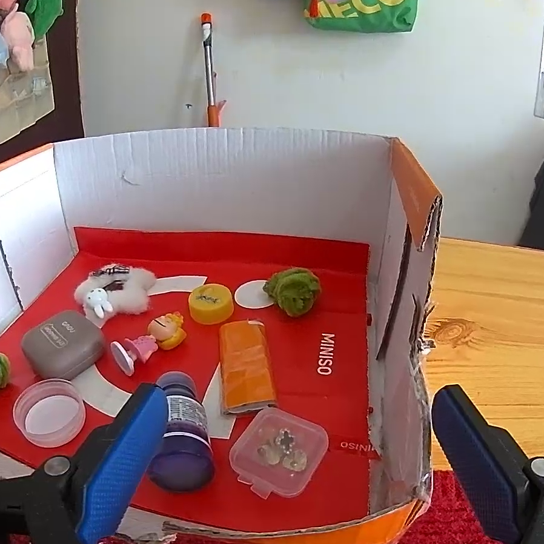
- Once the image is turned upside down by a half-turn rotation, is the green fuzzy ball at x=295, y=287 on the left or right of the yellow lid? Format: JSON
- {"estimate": "left"}
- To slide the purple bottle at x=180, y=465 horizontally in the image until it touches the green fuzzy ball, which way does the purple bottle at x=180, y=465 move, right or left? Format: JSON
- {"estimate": "right"}
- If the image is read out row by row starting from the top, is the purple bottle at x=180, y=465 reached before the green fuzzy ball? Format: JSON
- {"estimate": "no"}
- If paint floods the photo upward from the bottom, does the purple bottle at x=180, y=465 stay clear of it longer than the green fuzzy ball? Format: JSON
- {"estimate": "no"}
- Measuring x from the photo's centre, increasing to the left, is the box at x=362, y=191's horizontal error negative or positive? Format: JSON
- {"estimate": "negative"}
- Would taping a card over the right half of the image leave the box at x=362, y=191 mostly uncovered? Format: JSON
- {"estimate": "no"}
